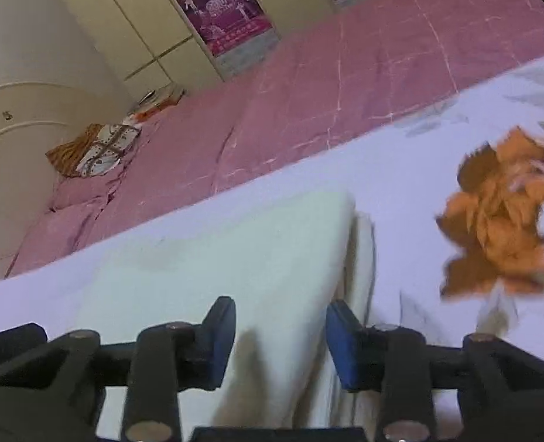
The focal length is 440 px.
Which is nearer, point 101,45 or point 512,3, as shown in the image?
point 512,3

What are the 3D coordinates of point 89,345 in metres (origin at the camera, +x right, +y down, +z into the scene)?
(-0.039, 0.027, 0.085)

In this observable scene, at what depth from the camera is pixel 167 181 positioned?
1343 millimetres

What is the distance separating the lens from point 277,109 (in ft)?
3.95

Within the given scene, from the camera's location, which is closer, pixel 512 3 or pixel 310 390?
pixel 310 390

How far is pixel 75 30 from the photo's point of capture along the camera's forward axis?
223.5 centimetres

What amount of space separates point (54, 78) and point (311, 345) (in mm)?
2315

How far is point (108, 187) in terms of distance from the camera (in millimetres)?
1610

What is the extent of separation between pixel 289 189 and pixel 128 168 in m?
1.47

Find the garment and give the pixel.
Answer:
(243, 259)

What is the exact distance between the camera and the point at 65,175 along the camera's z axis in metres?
1.83

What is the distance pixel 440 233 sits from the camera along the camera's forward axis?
0.21 meters

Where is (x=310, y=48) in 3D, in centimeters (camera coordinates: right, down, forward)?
(13.6, -61.6, 148.8)

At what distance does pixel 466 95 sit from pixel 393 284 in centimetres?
16.5

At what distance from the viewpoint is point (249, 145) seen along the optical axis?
1.11 metres

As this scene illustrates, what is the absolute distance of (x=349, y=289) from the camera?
8.13 inches

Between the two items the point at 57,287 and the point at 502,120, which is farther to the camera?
the point at 57,287

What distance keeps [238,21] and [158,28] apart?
46.6 cm
